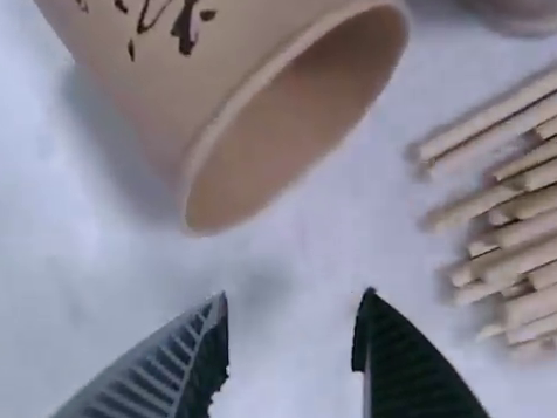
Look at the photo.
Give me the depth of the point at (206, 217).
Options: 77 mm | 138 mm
138 mm
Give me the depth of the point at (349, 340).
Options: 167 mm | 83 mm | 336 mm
167 mm
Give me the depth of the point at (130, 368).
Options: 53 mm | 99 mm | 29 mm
99 mm
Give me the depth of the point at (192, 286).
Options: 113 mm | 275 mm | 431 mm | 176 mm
176 mm
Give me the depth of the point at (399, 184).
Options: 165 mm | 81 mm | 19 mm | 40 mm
165 mm
